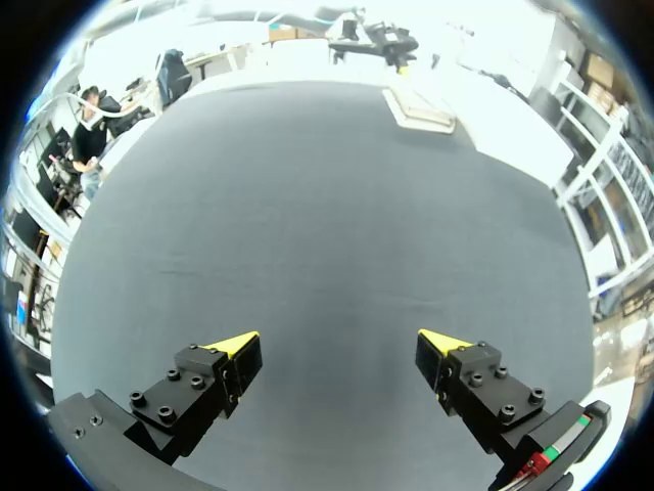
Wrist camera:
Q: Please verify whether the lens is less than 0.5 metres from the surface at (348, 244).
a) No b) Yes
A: b
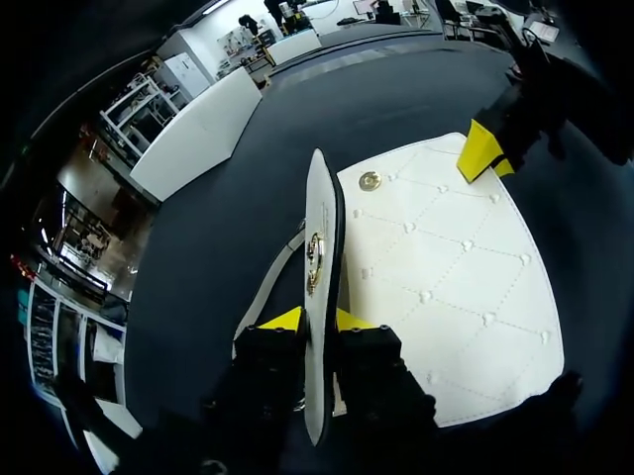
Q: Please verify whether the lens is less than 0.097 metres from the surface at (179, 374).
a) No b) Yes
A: a
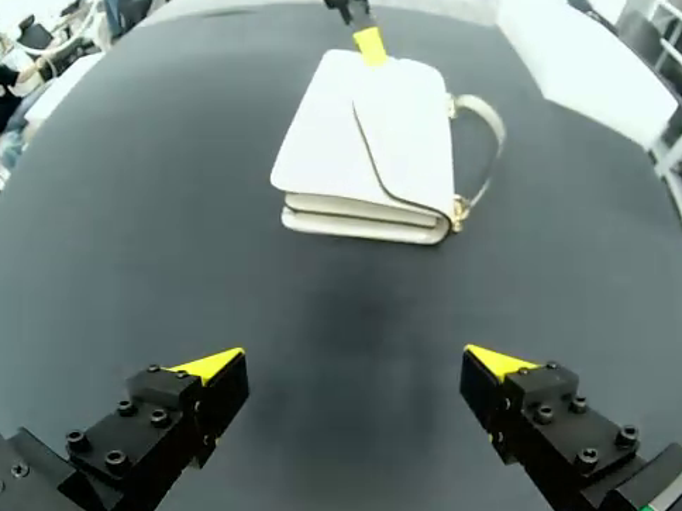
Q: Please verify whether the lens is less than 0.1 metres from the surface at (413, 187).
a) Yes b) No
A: b
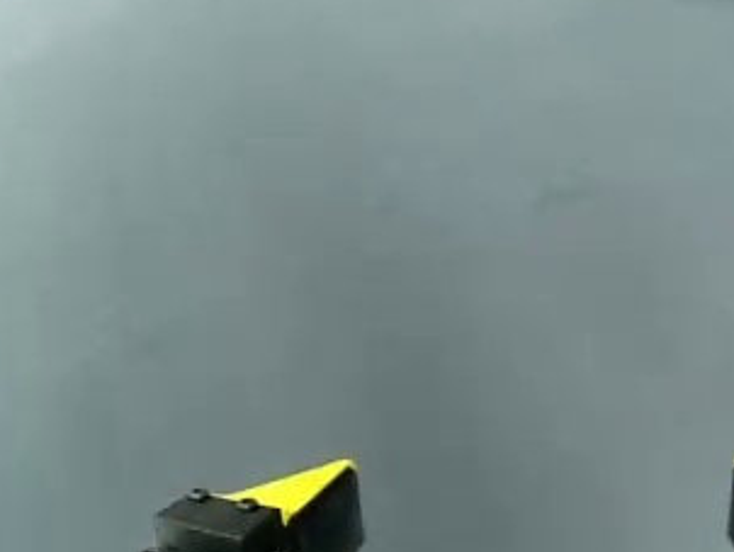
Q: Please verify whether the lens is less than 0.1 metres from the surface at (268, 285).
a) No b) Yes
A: a
